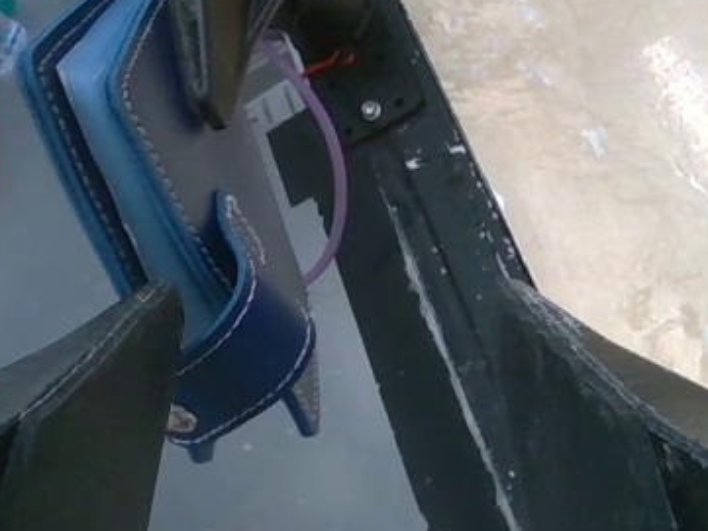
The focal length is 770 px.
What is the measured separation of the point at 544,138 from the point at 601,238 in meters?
0.073

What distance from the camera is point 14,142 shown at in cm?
69.3

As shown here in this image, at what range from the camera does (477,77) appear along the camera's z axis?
0.502 meters

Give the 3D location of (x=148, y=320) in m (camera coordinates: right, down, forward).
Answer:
(-0.033, 0.009, 0.123)

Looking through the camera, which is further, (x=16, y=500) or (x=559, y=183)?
(x=559, y=183)

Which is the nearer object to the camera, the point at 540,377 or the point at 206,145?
the point at 540,377

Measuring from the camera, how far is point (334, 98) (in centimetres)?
53.9

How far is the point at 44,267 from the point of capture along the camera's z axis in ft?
2.098

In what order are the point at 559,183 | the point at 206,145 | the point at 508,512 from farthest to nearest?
1. the point at 559,183
2. the point at 508,512
3. the point at 206,145

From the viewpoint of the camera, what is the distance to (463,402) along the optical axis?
454 millimetres

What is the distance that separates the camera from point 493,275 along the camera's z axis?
1.530 feet

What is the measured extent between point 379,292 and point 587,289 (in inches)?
5.01

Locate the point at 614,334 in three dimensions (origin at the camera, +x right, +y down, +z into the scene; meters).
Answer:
(0.143, 0.037, 0.430)

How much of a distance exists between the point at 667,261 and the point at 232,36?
322 millimetres

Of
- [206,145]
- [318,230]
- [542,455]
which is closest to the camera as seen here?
[542,455]

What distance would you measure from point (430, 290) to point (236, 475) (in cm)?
17.6

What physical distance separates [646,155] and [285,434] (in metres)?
0.278

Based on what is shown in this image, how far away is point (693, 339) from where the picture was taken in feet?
1.351

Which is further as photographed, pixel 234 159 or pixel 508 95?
pixel 508 95

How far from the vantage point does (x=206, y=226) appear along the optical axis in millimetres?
157

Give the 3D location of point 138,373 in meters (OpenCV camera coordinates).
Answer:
(-0.033, 0.016, 0.118)

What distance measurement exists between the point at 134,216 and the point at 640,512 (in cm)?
9.9

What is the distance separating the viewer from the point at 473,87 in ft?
1.647
